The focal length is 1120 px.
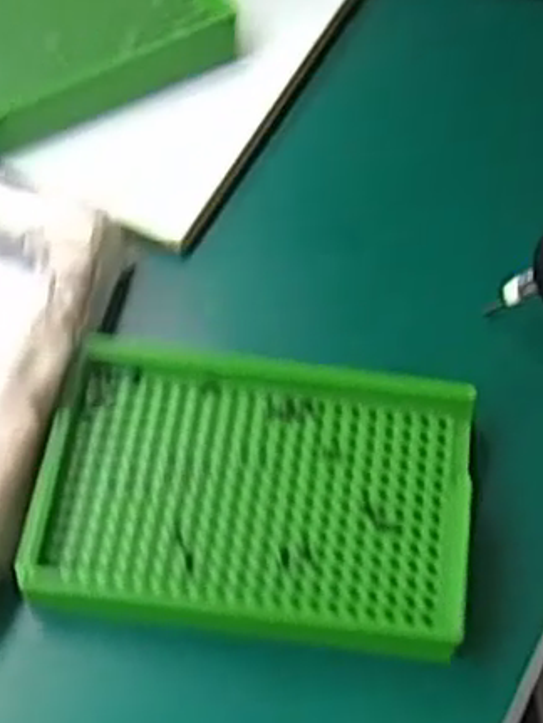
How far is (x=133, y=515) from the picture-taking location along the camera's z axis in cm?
36.1

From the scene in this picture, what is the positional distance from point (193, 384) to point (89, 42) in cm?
15.6

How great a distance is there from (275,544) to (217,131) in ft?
0.594

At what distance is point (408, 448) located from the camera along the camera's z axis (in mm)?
376

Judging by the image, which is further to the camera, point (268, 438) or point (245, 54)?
point (245, 54)

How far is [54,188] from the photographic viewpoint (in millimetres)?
427

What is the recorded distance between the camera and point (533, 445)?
0.386m

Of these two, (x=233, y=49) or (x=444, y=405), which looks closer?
(x=444, y=405)

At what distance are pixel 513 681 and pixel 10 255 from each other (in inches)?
8.91

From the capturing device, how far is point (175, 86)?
0.461m

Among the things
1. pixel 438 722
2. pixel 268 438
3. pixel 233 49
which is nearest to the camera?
pixel 438 722

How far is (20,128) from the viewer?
439 mm

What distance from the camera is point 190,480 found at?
14.49 inches

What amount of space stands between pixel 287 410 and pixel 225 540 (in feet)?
0.172

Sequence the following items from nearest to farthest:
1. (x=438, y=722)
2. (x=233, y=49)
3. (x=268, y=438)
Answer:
(x=438, y=722) < (x=268, y=438) < (x=233, y=49)

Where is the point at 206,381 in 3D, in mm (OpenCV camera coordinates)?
(-22, 7, 386)

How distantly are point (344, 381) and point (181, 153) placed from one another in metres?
0.126

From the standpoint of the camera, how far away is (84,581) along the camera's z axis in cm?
34.7

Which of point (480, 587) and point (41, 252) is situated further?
point (41, 252)

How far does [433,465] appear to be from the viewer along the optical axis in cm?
37.3

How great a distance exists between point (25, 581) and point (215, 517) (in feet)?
0.210

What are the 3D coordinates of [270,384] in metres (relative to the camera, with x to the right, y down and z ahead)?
(0.000, 0.008, 0.383)

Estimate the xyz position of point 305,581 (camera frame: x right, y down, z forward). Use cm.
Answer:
(1.1, 7.0, 35.0)
